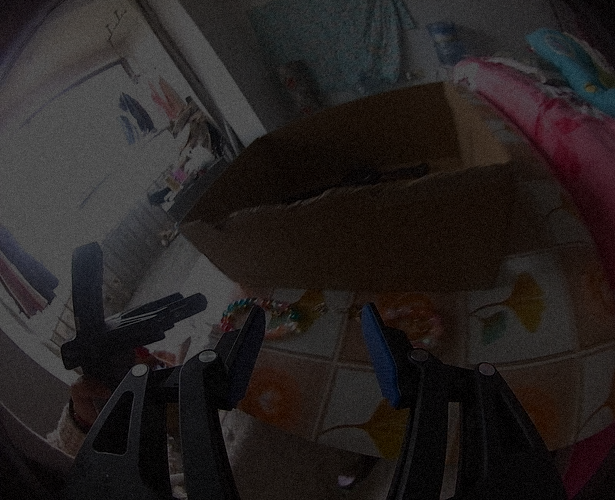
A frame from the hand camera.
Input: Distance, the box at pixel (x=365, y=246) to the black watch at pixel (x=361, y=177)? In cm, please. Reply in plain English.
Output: Somewhere around 18.3 centimetres.
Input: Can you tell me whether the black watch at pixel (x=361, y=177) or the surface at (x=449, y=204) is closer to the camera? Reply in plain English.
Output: The closer one is the surface at (x=449, y=204).
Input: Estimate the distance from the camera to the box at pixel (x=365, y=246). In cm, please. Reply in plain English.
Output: 15.3 centimetres or so.
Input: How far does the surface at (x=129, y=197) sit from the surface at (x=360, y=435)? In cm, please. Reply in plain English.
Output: Approximately 267.0 centimetres.
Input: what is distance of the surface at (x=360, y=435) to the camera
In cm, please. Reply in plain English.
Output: 13.0 centimetres.
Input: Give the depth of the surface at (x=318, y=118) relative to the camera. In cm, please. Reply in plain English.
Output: 29.6 centimetres or so.
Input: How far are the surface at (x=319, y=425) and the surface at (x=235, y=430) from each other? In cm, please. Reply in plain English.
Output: My estimate is 10.9 centimetres.
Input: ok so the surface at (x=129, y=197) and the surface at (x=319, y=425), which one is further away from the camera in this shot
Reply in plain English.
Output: The farther one is the surface at (x=129, y=197).
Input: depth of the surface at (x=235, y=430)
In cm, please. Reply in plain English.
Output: Its depth is about 18.6 centimetres.
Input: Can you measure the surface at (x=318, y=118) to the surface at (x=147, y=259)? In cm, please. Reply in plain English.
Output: Somewhere around 245.8 centimetres.
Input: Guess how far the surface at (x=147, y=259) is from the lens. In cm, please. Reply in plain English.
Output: 201.5 centimetres, roughly.
